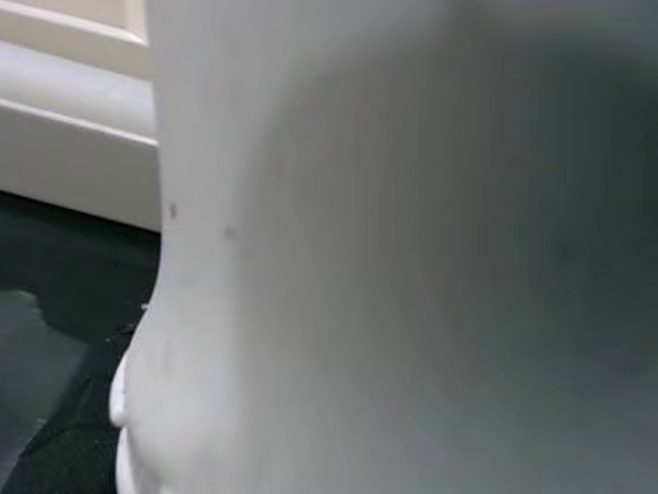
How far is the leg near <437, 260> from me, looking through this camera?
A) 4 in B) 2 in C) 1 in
B)
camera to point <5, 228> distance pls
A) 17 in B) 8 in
B)
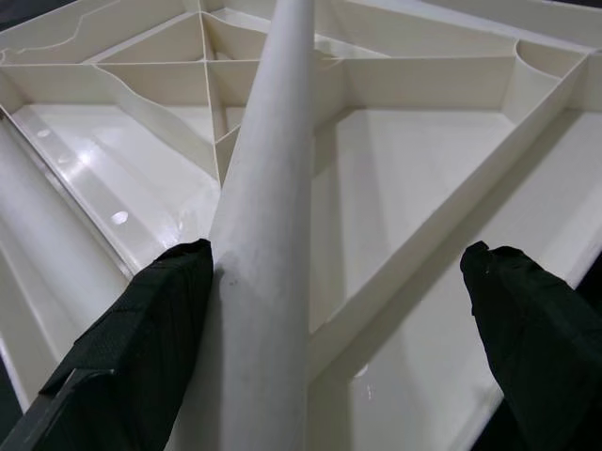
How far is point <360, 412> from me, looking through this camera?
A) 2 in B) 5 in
B)
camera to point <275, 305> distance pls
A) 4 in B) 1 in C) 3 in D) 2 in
A)
